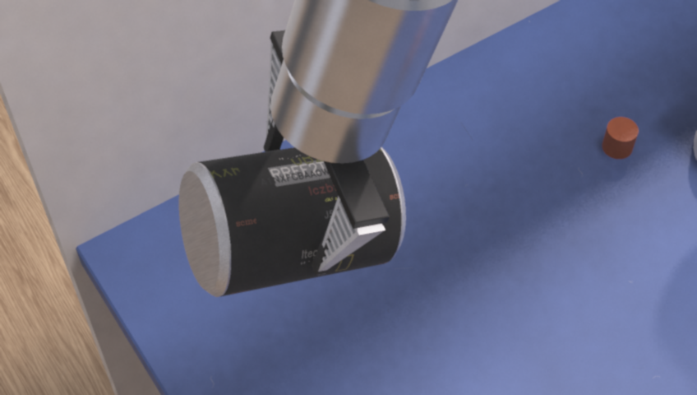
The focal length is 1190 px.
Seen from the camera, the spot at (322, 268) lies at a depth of 632 millimeters.
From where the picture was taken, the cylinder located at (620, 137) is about 1041 millimeters away.
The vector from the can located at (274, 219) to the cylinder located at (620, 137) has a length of 505 millimeters.
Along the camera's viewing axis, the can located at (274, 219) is 623 millimeters out.
